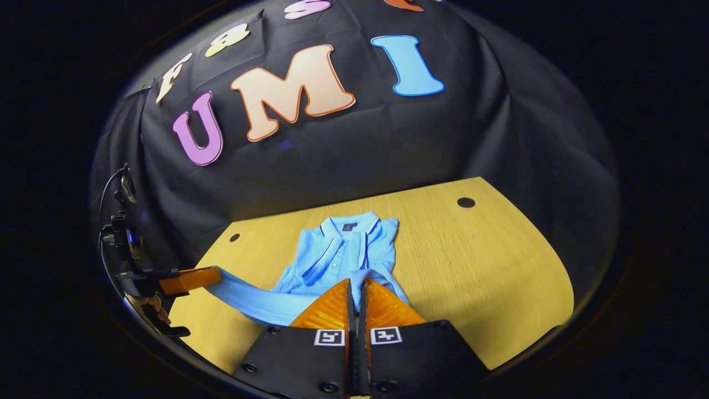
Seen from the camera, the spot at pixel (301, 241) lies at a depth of 43 cm.
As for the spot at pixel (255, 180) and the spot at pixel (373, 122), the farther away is the spot at pixel (255, 180).
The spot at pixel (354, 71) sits 37 cm from the camera.
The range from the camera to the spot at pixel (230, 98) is 36 cm.
